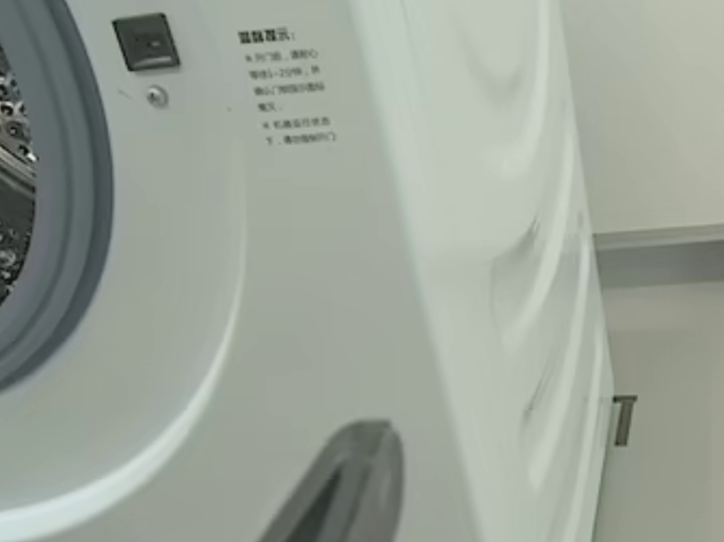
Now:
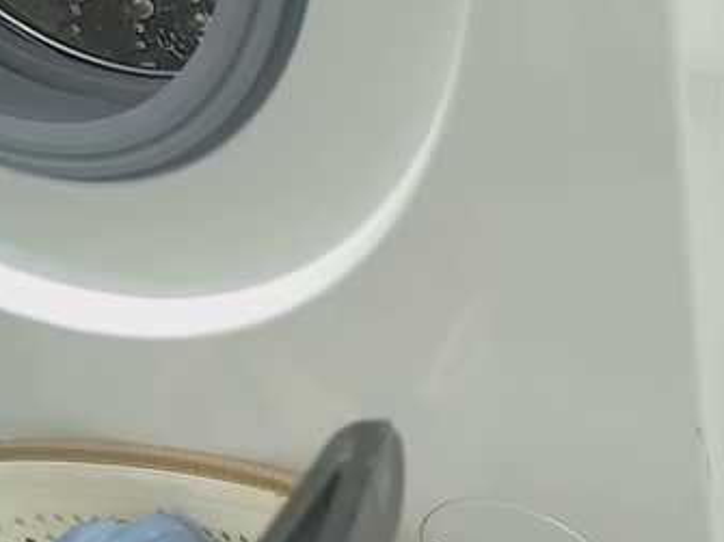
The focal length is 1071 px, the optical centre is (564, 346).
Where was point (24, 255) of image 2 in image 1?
out of view
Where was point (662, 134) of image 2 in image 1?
[414, 324]
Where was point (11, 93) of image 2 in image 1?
out of view
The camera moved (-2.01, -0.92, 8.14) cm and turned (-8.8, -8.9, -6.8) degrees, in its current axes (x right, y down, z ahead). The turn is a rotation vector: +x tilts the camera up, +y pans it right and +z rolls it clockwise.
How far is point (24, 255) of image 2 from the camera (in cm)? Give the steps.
Match in image 1: out of view, so can't triangulate
Depth ≈ 51.7 cm
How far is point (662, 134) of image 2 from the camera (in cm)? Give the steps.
Match in image 1: (414, 324)
Lens distortion: small
With the camera's turn undone = (414, 324) rotated by (8.8, 8.9, 6.8) degrees = (594, 151)
Disparity in x = 594 − 662 = -68 px
Pixels from centre = 594 − 564 = 30 px
Depth = (focal length × move right − pixels from centre × move ahead) / disparity = (1071 × (-2.01) − 30 × 8.14) / (-68) = (-2152.71 − 244.2) / (-68) = -2396.91 / (-68) = 35.2 cm
